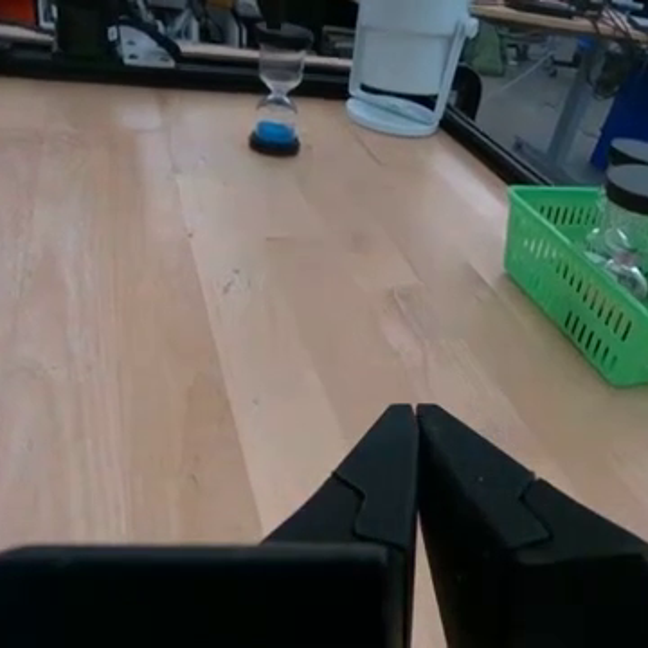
Along the direction of approach, how far does the green basket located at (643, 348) lie ahead of the tips? A rough figure will do. 0.19m.
Looking at the image, how far left or right of the fingertips is the green basket? A rough figure will do. 0.14m right.
